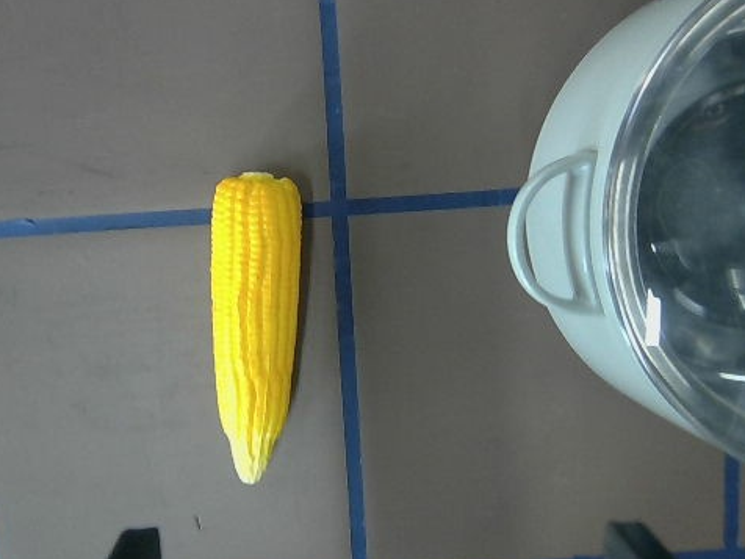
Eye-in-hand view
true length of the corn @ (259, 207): 0.181 metres
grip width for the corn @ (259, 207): 0.047 metres
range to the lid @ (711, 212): 0.400 metres
